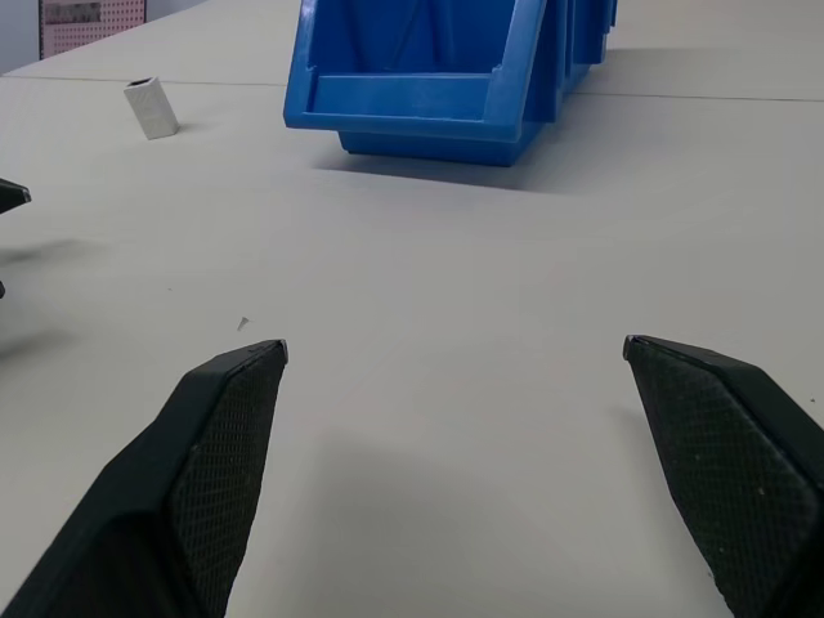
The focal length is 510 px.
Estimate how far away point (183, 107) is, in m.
0.372
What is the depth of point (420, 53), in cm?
29.9
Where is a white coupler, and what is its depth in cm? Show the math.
Position in the image: (152, 106)
Edge pixels: (135, 117), (167, 101)
Size in the image = √((167 - 135)² + (117 - 101)²) = 36 px
Actual size ≈ 2.3 cm
Depth = focal length · actual size / size in the image = 510 · 2.3 / 36 = 32.6 cm
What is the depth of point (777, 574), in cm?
6.1
